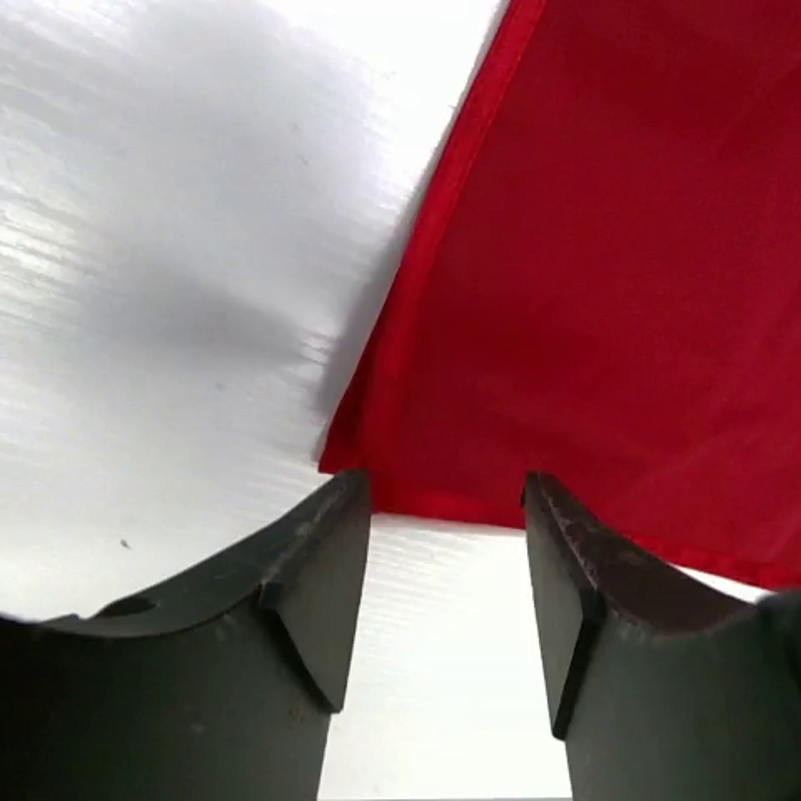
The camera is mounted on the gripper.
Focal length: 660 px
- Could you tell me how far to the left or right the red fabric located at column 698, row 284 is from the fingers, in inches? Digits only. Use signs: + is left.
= -3.1
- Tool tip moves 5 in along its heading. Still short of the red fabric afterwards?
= No
